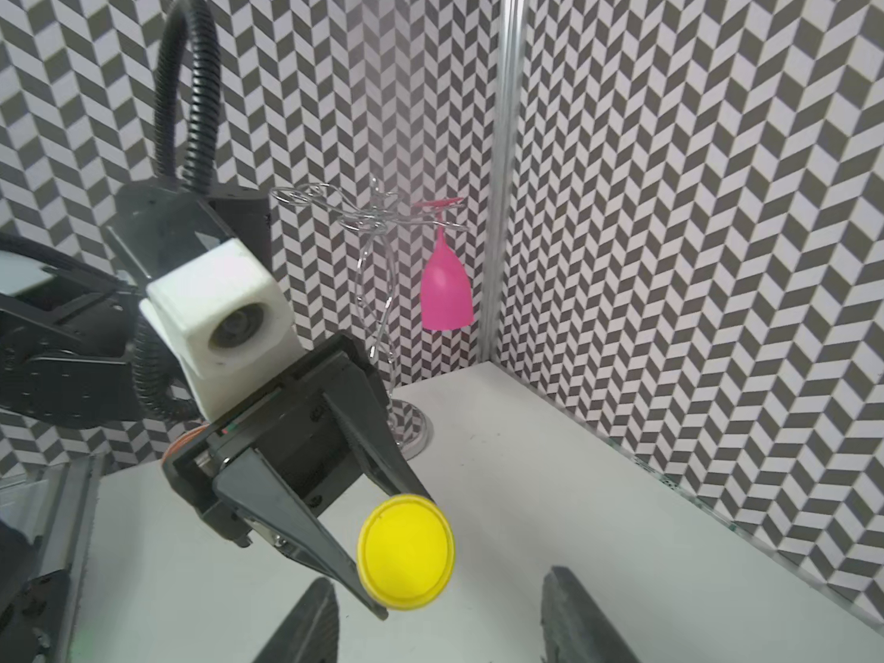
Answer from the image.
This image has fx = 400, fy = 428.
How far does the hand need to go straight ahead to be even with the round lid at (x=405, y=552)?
Approx. 31 mm
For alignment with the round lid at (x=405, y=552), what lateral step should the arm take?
8 mm to the left
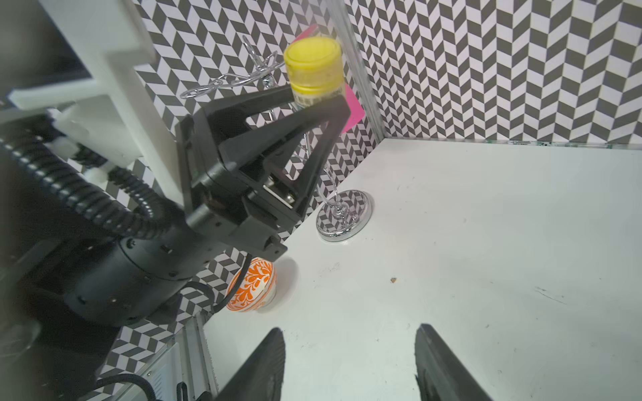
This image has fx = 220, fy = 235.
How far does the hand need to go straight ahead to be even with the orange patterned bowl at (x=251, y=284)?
Approx. 299 mm
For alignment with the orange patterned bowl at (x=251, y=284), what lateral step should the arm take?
189 mm to the left
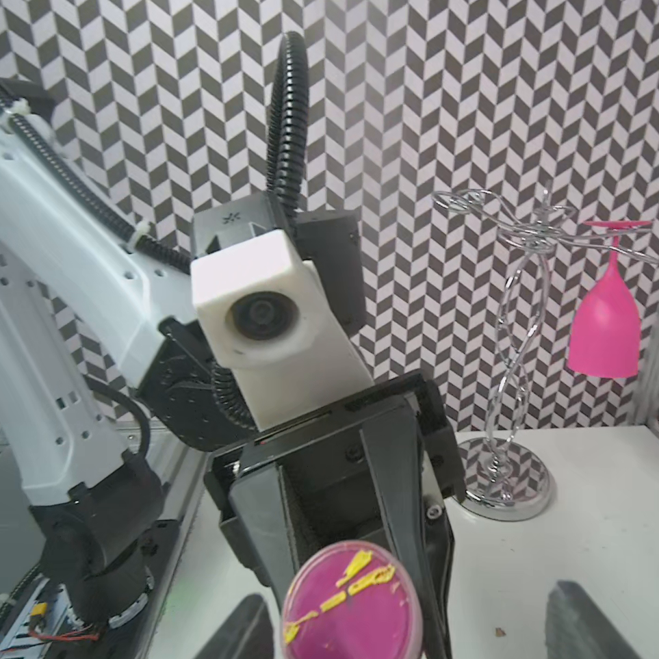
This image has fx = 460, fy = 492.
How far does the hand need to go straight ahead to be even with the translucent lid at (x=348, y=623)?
Approx. 8 mm
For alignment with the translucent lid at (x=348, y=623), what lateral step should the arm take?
12 mm to the left
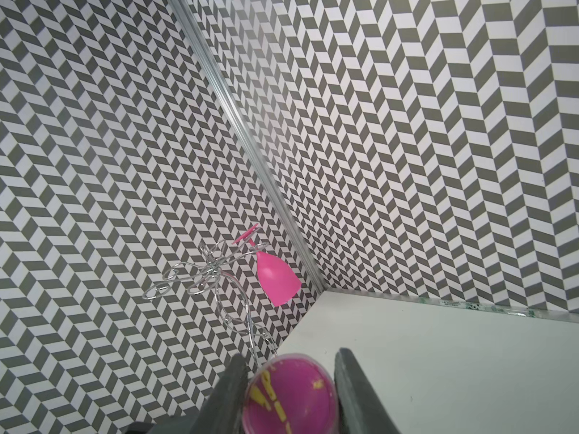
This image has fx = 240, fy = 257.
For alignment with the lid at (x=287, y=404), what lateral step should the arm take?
1 mm to the left
